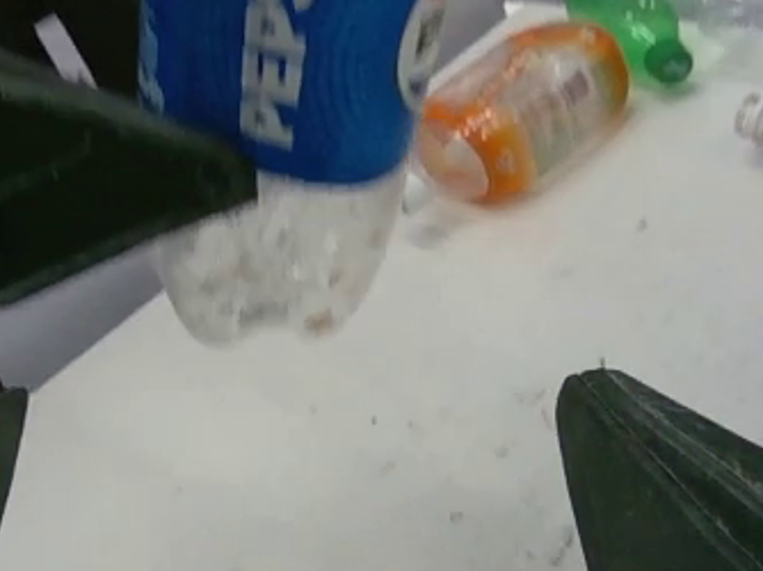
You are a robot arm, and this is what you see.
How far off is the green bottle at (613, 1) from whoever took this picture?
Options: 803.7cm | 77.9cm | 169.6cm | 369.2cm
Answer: 77.9cm
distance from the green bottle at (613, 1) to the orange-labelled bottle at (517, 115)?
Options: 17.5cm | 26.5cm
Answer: 17.5cm
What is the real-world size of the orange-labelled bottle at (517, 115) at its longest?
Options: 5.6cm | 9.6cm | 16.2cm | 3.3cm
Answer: 16.2cm
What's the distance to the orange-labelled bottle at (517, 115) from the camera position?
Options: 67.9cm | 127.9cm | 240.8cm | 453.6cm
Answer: 67.9cm
